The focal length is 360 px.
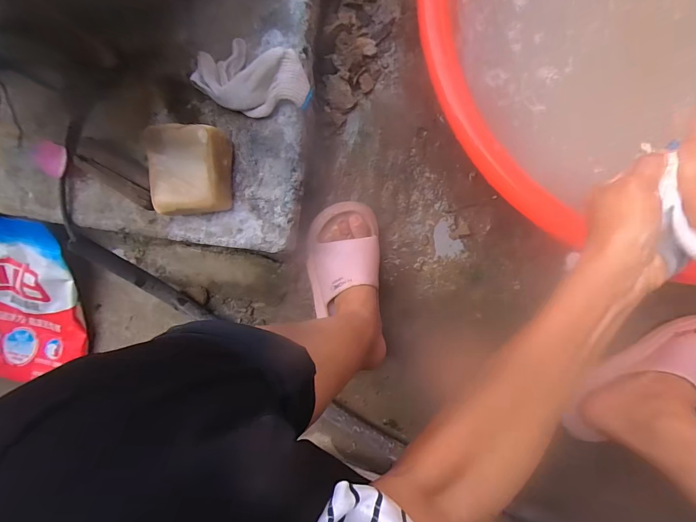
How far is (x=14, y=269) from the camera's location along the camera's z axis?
0.653 metres

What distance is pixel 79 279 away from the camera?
602 mm

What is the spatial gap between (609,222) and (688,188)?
0.060 meters

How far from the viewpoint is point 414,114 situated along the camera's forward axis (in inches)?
21.15

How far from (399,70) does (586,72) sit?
0.782ft

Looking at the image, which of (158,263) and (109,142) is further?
(158,263)

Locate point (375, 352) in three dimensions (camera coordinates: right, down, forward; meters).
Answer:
(0.036, 0.121, 0.478)

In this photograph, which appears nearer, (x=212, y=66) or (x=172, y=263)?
(x=212, y=66)

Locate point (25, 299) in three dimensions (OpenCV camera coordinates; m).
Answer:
(-0.558, 0.067, 0.624)

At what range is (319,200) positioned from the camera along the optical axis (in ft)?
1.744

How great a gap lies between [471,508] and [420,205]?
1.324 ft

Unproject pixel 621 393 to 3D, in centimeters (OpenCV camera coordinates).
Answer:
(35.3, 17.1, 46.4)

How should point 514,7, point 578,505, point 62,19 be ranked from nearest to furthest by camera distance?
point 62,19 < point 514,7 < point 578,505

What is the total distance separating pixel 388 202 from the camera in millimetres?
553

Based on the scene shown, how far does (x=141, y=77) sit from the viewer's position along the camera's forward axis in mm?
463

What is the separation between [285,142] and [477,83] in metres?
0.256

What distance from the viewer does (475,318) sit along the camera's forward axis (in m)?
0.560

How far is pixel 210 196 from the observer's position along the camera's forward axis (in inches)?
16.52

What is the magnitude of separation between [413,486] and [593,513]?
0.454 m

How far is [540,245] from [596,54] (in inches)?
9.82

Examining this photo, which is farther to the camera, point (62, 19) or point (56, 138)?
point (56, 138)

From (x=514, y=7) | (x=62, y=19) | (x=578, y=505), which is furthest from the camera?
(x=578, y=505)

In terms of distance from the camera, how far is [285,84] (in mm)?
419
